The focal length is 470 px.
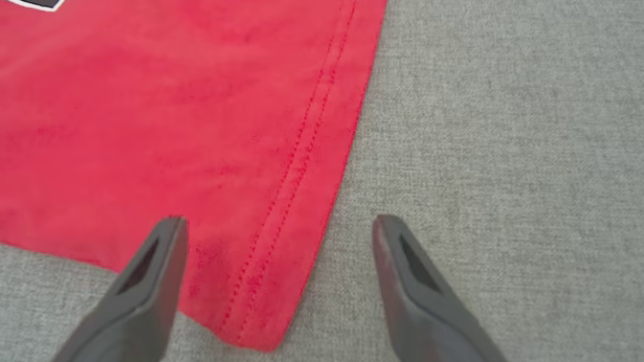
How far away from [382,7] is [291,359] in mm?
132

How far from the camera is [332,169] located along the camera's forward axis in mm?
146

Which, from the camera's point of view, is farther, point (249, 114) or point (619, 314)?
point (249, 114)

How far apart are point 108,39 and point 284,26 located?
6.7 centimetres

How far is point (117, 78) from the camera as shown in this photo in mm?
165

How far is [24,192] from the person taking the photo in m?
0.148

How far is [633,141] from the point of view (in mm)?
150

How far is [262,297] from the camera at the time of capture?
128 millimetres

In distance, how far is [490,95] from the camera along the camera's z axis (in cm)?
16.0

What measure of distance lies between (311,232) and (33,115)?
0.109 metres

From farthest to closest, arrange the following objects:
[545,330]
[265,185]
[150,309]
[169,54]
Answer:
1. [169,54]
2. [265,185]
3. [545,330]
4. [150,309]

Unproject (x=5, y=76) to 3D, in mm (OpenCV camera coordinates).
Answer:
(-120, -40, 169)

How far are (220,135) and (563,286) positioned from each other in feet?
0.362

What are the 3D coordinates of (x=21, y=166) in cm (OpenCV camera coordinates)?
(-10.2, -0.5, 15.2)

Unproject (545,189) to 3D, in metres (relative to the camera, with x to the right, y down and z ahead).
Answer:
(0.066, 0.002, 0.143)

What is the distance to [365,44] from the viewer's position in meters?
0.172

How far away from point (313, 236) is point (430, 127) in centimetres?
5.3

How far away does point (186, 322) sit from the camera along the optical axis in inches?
4.95

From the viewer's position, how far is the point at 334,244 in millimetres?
136

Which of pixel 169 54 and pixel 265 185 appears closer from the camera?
pixel 265 185

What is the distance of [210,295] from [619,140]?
13.3 centimetres

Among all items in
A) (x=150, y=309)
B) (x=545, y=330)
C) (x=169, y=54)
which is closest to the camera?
(x=150, y=309)
